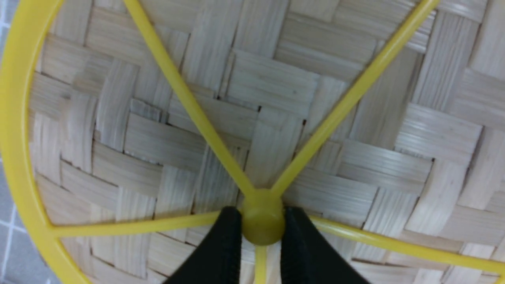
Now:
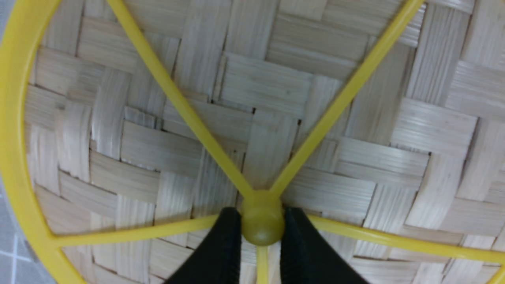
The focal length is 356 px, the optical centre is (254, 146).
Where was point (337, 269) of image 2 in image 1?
on the gripper
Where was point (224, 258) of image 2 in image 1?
on the gripper
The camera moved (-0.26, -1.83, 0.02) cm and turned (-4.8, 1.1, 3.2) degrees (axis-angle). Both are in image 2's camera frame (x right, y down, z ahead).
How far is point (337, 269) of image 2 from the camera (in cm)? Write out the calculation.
Match in image 1: it moves with the camera, so can't triangulate
Estimated depth ≈ 7.9 cm
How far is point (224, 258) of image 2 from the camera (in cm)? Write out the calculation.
Match in image 1: it moves with the camera, so can't triangulate
Estimated depth ≈ 8.4 cm
